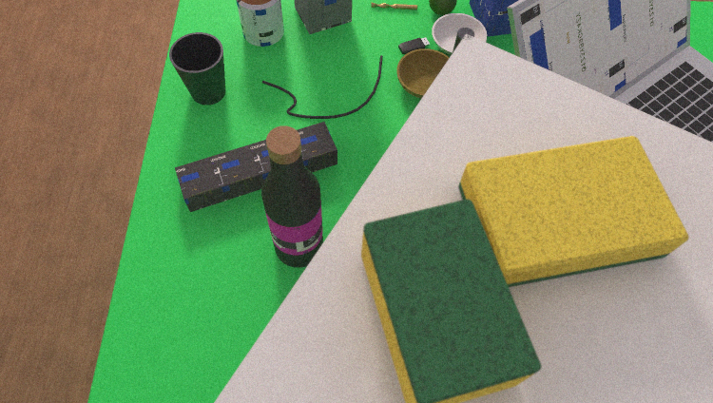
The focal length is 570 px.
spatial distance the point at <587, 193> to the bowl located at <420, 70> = 548 mm
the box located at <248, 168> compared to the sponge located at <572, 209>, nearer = the sponge
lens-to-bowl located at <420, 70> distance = 833 mm
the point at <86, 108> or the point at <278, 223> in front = the point at <278, 223>
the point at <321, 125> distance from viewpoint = 743 mm
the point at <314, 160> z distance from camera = 726 mm
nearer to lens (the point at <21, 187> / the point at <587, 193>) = the point at <587, 193>
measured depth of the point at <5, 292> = 1312 mm
